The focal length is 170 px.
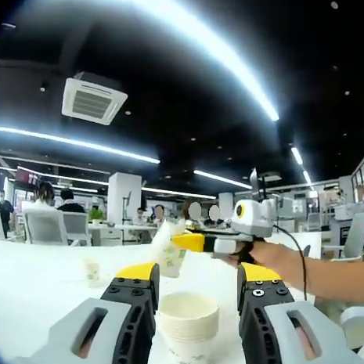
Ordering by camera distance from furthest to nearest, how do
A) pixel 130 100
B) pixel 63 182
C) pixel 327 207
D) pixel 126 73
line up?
pixel 63 182, pixel 327 207, pixel 130 100, pixel 126 73

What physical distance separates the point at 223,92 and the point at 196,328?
253.3 centimetres

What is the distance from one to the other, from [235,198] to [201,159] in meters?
1.860

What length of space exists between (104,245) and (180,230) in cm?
261.4

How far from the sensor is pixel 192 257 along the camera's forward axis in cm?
83.4

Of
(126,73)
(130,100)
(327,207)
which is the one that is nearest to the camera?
(126,73)

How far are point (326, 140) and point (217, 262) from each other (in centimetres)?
413.6

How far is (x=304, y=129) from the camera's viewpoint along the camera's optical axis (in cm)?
261.1

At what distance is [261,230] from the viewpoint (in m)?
0.261

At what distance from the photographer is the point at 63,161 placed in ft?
14.607

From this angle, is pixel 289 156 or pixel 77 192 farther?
pixel 77 192

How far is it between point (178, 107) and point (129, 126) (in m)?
1.052

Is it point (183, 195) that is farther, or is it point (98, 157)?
point (183, 195)

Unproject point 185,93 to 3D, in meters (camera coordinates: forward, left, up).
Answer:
(2.195, -0.014, 1.300)

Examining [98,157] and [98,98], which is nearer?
[98,98]

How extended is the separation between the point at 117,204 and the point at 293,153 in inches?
208.23

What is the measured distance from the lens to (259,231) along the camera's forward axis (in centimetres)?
26.0

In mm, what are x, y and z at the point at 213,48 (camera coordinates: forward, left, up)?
(1346, -282, 1452)

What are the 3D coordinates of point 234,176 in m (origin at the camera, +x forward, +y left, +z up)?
(5.293, -1.753, 0.189)

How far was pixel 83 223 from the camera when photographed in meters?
1.820

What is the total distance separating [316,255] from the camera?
1.749ft

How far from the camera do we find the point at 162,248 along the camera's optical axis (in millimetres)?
226

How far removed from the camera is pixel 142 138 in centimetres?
339.5
